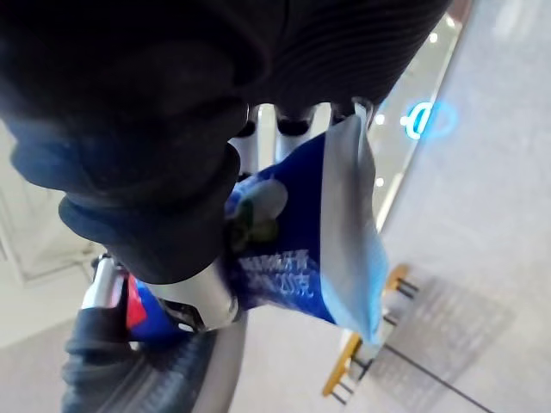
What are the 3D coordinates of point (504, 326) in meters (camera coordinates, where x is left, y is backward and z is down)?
(-0.375, -0.407, 0.175)

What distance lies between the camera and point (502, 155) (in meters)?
0.357

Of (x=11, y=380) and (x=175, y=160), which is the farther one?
(x=11, y=380)

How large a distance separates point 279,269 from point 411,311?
50.5cm

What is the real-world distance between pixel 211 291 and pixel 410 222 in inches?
17.53

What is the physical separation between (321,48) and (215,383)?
206 mm

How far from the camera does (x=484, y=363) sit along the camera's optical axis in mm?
442

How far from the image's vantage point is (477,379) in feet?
1.499

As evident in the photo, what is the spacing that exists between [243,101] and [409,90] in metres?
0.454

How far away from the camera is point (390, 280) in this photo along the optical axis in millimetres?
519

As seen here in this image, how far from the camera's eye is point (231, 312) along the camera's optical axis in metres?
0.134

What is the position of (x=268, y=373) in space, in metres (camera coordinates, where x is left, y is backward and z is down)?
(0.003, -0.920, 0.558)

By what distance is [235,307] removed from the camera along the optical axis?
5.26 inches

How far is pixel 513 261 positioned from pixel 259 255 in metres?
0.453

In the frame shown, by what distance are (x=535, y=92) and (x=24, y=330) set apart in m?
1.682

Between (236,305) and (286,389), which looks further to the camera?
(286,389)

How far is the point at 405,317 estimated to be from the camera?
0.520 meters

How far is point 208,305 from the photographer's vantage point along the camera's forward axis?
12.4cm

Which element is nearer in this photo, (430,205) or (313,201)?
(313,201)

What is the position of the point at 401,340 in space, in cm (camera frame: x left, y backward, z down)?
(-27.6, -54.0, 25.7)

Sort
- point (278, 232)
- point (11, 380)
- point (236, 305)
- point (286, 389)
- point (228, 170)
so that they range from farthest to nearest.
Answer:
point (11, 380)
point (286, 389)
point (236, 305)
point (278, 232)
point (228, 170)

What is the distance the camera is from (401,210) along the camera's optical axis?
46.9cm

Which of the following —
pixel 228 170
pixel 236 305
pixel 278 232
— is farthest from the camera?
pixel 236 305
